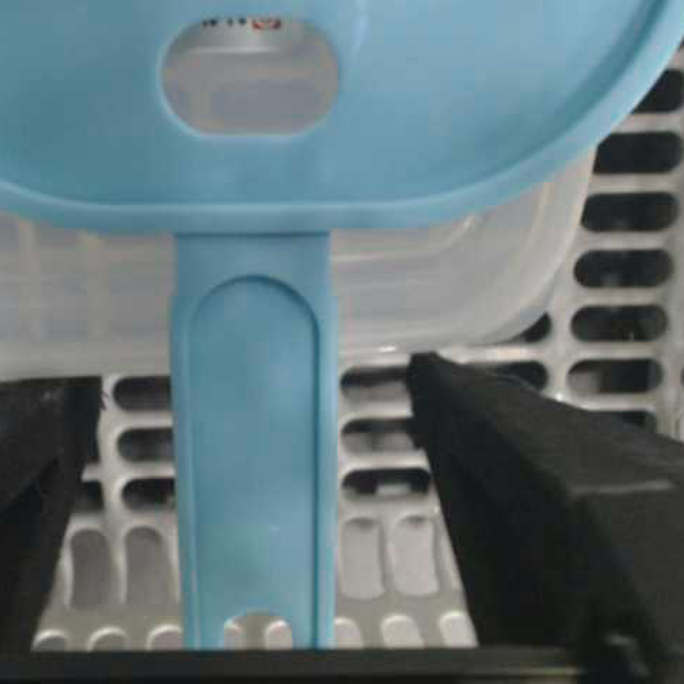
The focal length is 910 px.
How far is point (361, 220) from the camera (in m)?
0.130
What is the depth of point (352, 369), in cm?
23.1
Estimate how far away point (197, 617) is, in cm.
15.0
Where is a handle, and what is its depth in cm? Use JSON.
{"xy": [254, 485], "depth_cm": 14.3}
